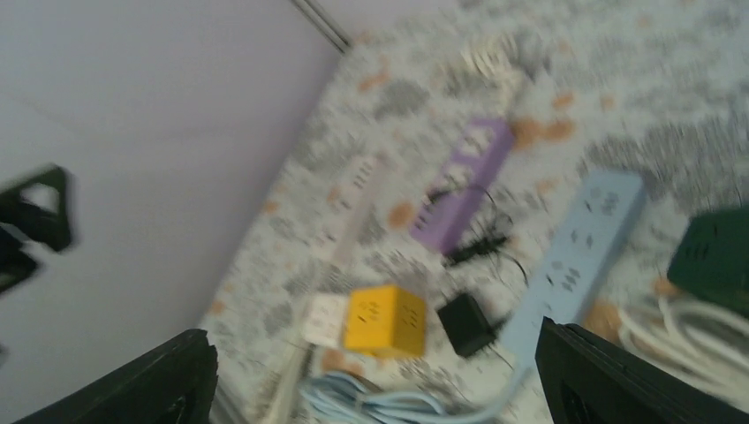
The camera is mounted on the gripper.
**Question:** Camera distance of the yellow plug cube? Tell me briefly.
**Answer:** It's roughly 350 mm from the lens.

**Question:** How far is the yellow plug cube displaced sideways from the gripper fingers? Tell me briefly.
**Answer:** Probably 2 mm to the right.

